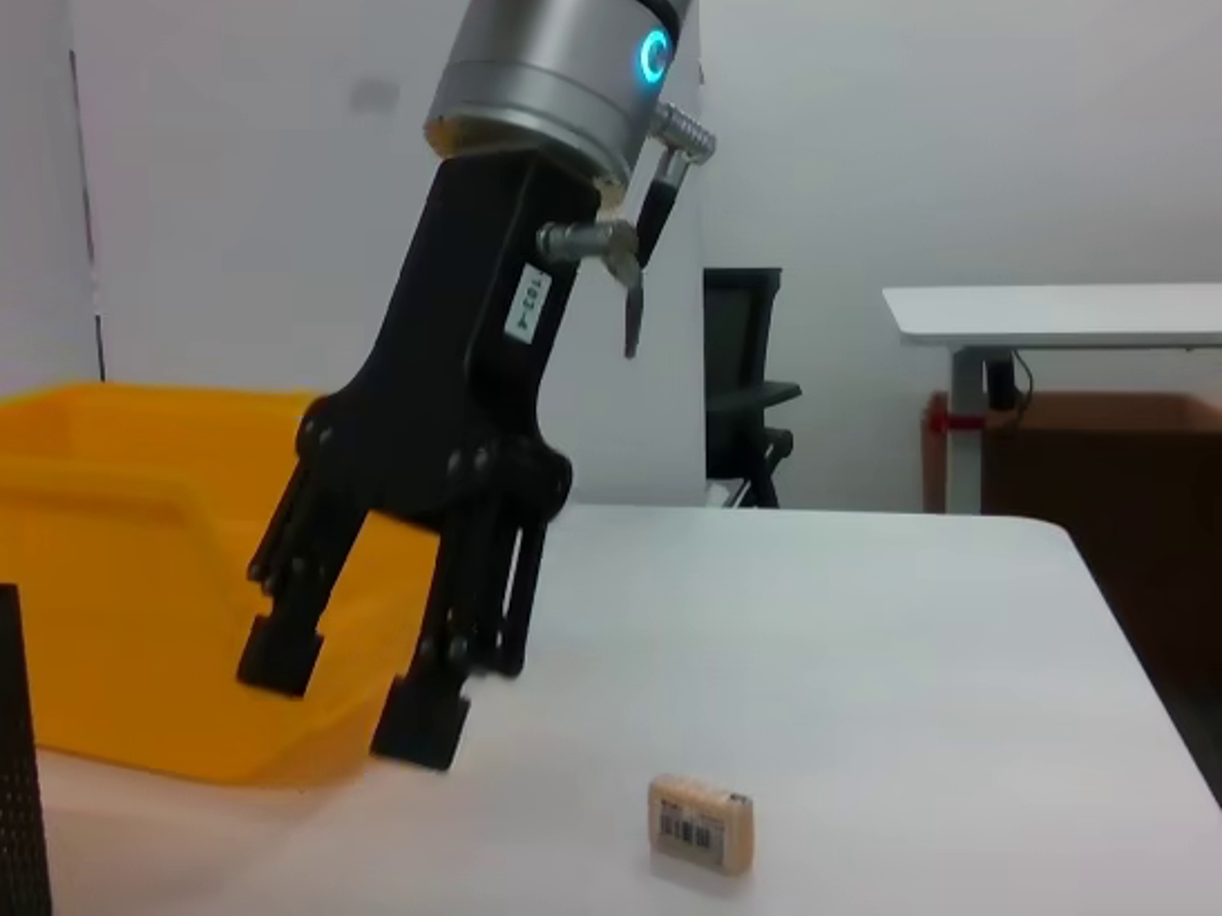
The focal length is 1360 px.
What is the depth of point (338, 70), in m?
0.846
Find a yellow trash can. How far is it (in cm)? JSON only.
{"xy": [117, 501], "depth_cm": 47.4}
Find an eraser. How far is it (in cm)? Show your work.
Location: (702, 825)
Opposite edges: (648, 808), (754, 840)
Span in the image = √((754 − 648)² + (840 − 808)²) = 111 px
Real span ≈ 3.4 cm
Distance = focal length × real span / span in the image = 1360 × 3.4 / 111 = 41.7 cm
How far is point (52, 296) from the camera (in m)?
0.859
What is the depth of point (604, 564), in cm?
72.8
